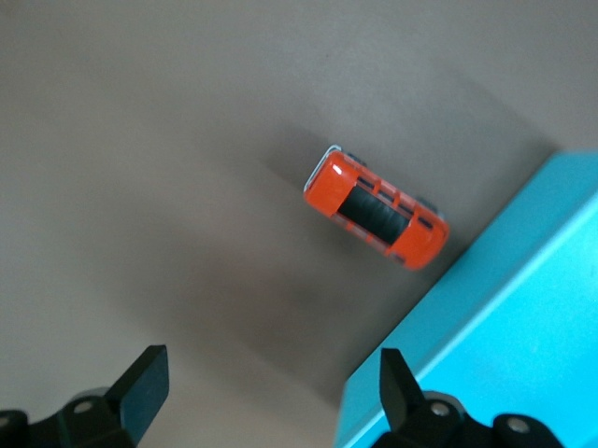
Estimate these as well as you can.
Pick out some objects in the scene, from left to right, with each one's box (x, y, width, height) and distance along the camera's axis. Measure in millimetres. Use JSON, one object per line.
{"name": "orange toy van", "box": [304, 145, 145, 125], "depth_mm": 270}
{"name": "blue box", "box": [335, 152, 263, 296], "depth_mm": 336}

